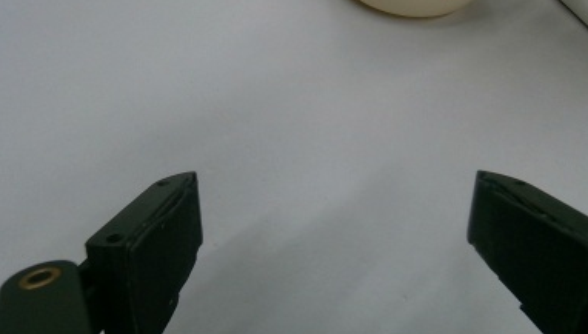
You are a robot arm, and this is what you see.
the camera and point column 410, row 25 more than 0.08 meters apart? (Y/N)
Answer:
Y
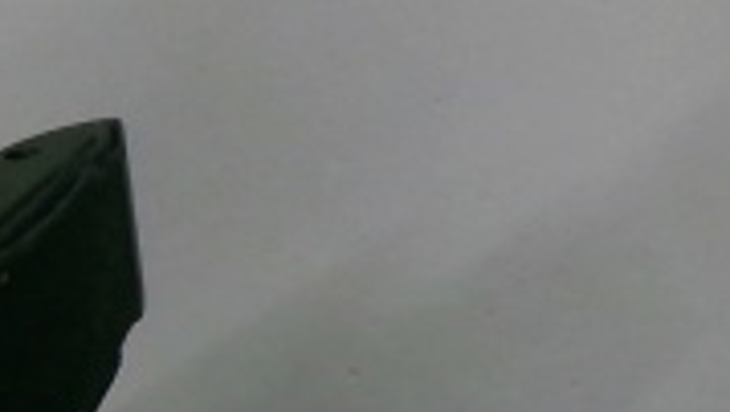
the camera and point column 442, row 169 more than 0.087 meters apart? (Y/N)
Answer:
Y
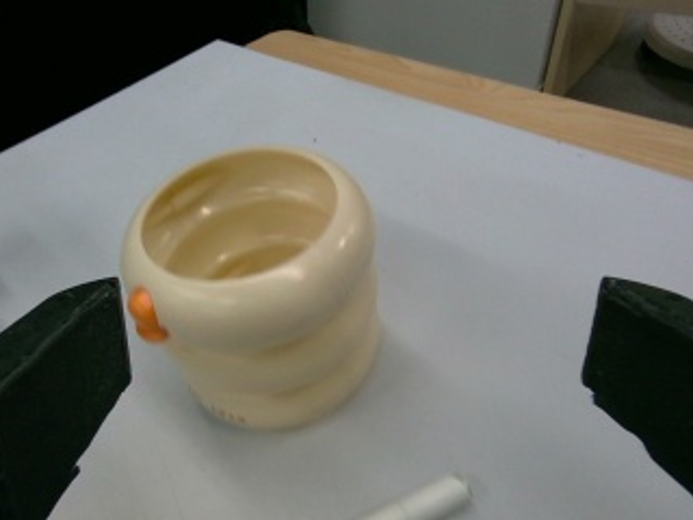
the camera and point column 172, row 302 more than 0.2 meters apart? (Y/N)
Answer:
N
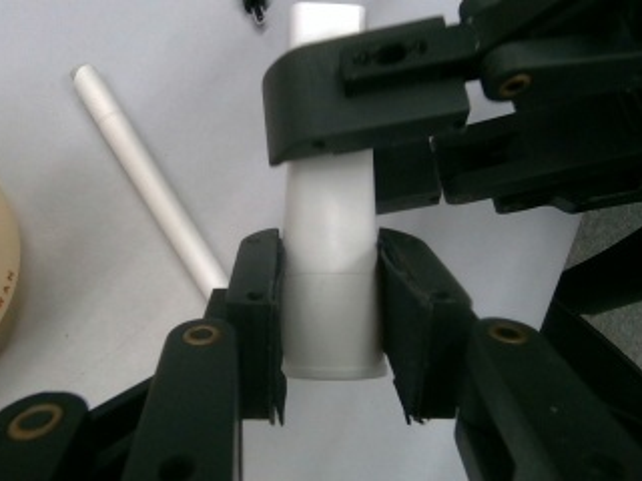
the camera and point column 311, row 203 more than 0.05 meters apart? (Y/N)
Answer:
Y
